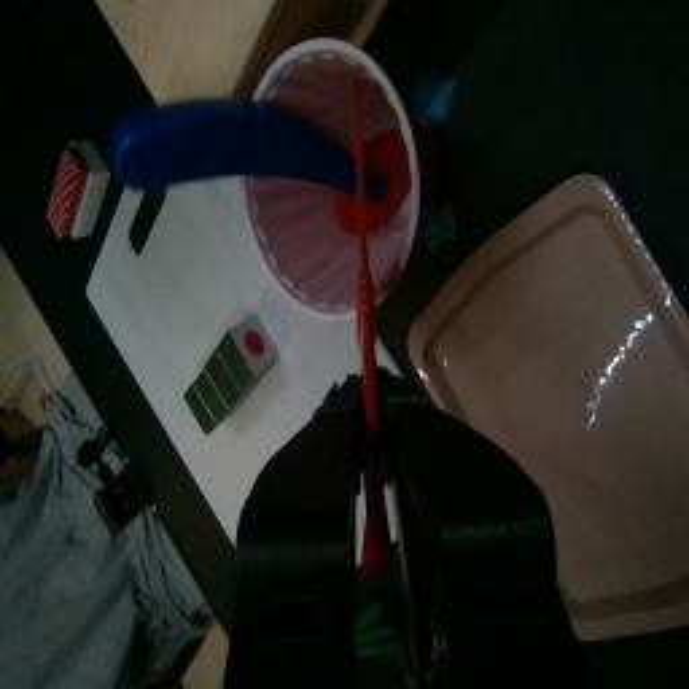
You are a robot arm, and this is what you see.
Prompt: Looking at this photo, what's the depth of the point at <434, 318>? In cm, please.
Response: 29.2 centimeters

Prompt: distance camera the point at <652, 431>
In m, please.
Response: 0.255 meters

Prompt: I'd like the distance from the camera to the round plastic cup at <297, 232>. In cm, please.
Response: 24.0 centimeters

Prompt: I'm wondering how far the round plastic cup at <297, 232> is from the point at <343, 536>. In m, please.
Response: 0.185 meters

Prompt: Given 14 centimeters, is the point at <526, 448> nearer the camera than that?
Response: No

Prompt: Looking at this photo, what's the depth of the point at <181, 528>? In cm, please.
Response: 51.1 centimeters

